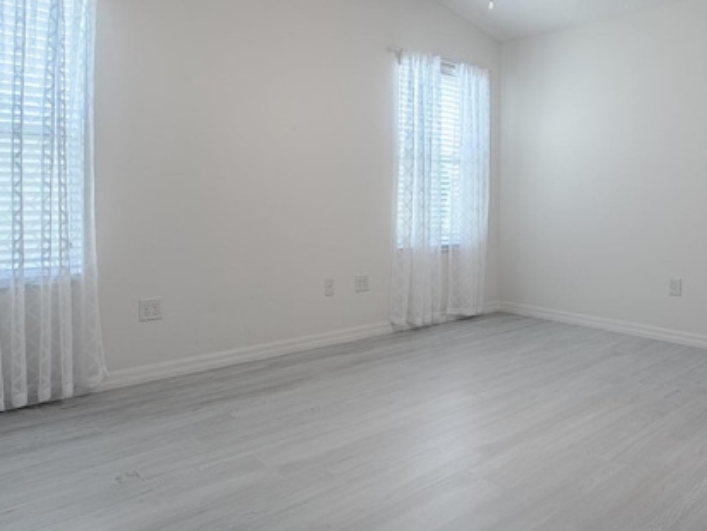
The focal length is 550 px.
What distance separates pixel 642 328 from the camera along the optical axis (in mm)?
4052

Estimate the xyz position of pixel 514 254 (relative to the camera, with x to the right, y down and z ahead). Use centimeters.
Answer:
(147, -11, 492)

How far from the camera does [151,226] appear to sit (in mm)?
3174

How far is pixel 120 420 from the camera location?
8.88ft

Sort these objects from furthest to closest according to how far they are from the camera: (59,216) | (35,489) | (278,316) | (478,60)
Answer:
(478,60), (278,316), (59,216), (35,489)

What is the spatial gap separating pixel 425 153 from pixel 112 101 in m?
2.21

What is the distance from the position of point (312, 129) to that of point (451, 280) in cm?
172

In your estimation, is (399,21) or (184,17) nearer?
(184,17)

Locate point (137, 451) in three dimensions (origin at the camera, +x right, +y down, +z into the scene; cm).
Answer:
(-85, 73, 239)

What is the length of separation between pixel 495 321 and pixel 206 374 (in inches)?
95.3

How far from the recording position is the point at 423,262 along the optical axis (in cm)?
430

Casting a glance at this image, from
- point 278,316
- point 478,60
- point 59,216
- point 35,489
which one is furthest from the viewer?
point 478,60

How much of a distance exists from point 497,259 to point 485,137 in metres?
1.14

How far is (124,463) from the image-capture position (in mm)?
2290

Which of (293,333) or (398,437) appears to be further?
(293,333)

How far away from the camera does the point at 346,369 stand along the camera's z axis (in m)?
3.40

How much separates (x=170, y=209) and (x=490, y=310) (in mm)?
2987

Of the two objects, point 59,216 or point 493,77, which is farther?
point 493,77

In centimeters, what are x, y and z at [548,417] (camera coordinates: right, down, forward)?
(92, 70, 260)

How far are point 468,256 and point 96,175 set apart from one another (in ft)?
9.23

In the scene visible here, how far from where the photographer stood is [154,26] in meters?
3.07

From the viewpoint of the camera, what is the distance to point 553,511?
1843 mm

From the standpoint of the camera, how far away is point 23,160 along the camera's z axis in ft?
8.93
